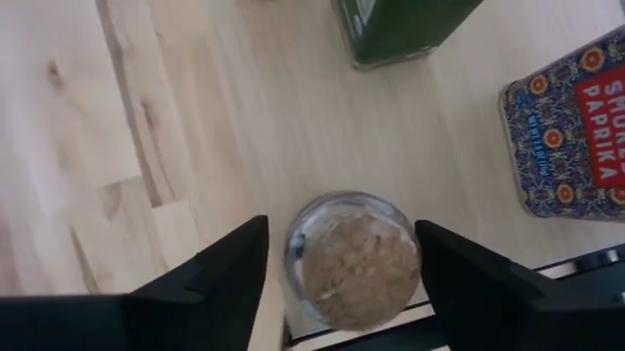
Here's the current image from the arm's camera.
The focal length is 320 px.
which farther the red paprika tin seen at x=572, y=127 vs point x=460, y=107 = Point x=460, y=107
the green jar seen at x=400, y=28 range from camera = 11 centimeters
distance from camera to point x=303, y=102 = 14 centimeters
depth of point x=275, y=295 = 28 centimeters
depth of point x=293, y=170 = 14 centimeters
